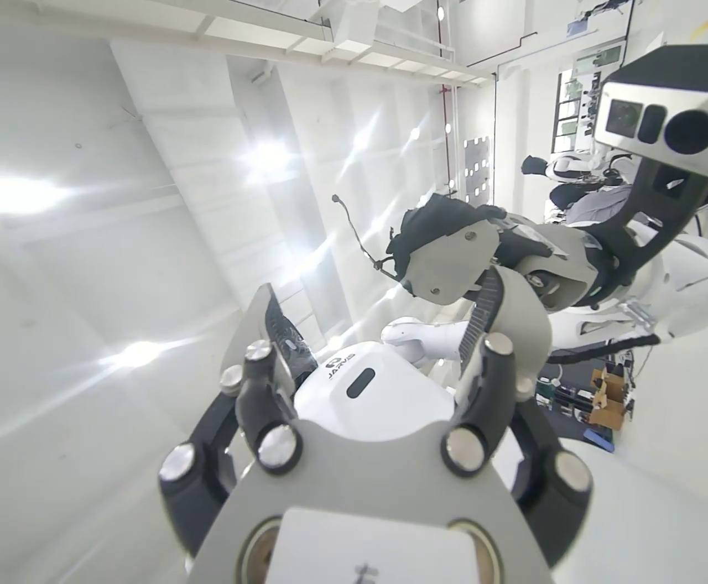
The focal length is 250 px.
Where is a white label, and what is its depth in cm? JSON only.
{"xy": [318, 546], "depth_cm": 4.3}
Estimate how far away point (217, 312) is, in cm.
441.5
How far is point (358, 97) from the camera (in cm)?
531.4
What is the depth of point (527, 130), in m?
6.35
